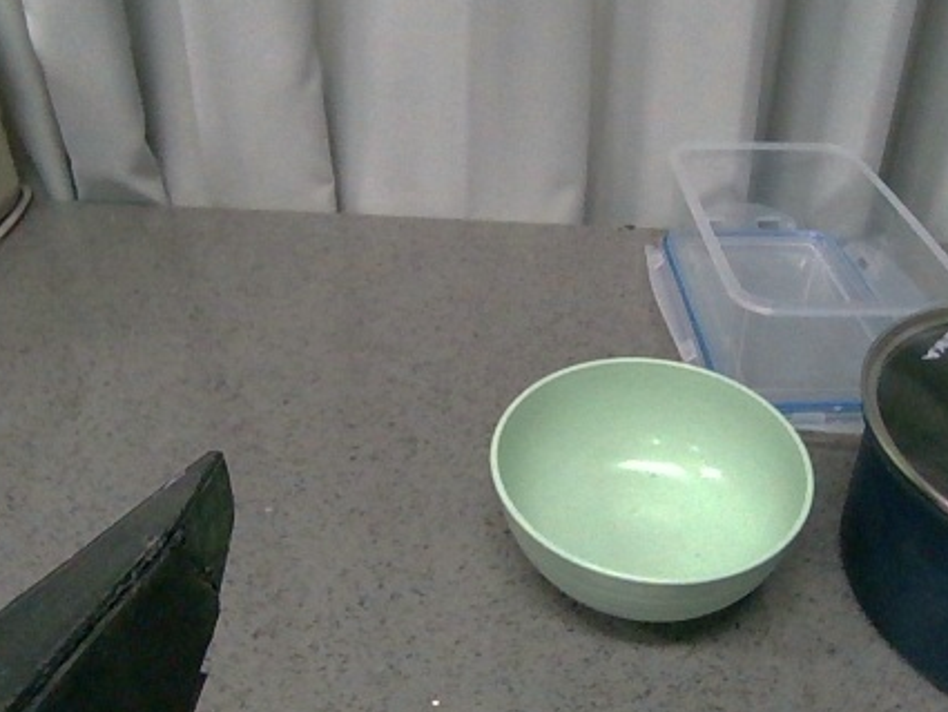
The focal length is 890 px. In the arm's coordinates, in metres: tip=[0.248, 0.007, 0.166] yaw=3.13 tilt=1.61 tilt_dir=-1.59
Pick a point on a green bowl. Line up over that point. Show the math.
Green bowl: pixel (652, 480)
Where the gripper would land: below the picture
Gap right in the picture ≈ 0.058 m
Gap up in the picture ≈ 0.257 m
Picture right, in the arm's axes = (cos(yaw), sin(yaw)) = (cos(3.13), sin(3.13)) = (-1.000, 0.012)
Picture up, in the arm's axes = (-sin(yaw), cos(yaw)) = (-0.012, -1.000)
Move = gap right × picture right + gap up × picture up = 0.058 × (-1.000, 0.012) + 0.257 × (-0.012, -1.000) = (-0.061, -0.256) m
Goal = tip + move = (0.248, 0.007) + (-0.061, -0.256) = (0.187, -0.249) m
Length of the move = √((-0.061)² + (-0.256)²) = 0.263 m
Lined up to begin with (within 0.02 m)? 0.263 ≥ 0.02, so no
